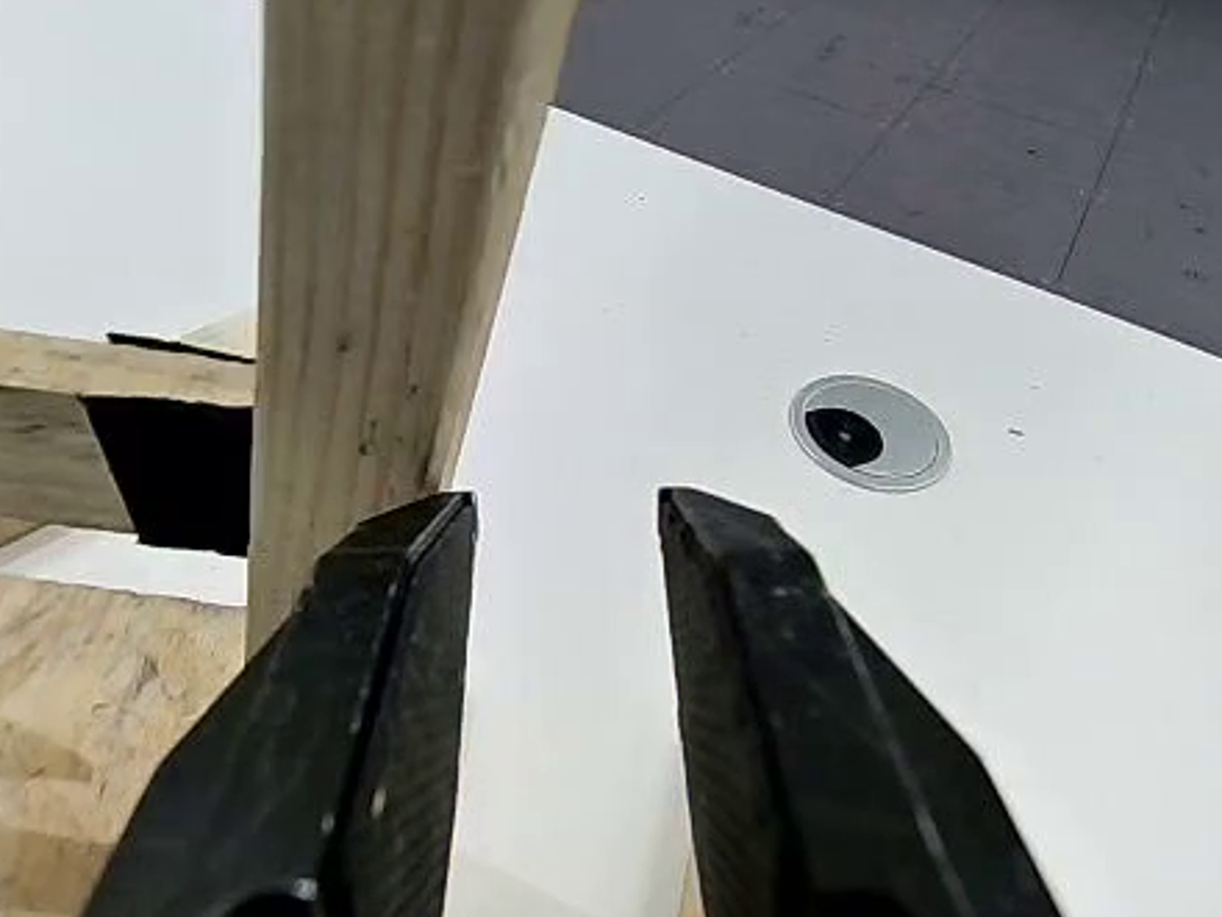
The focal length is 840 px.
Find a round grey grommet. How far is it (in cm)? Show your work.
Position in the image: (865, 434)
Endpoints: (792, 433), (948, 433)
Apparent size = 948 - 792 = 156 px
Physical size ≈ 5.9 cm
Depth = focal length * physical size / apparent size = 840 * 5.9 / 156 = 31.8 cm
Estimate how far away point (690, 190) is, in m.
0.408
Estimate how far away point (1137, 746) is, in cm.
23.8
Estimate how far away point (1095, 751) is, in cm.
23.6
